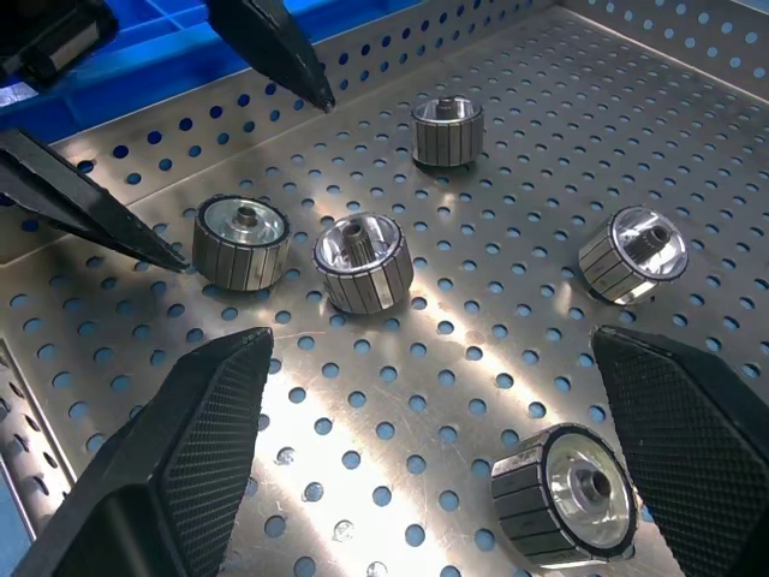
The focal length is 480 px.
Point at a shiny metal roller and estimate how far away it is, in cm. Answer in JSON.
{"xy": [447, 125], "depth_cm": 24.8}
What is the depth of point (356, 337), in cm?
20.4
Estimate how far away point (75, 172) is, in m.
0.13
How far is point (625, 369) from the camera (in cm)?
8.9
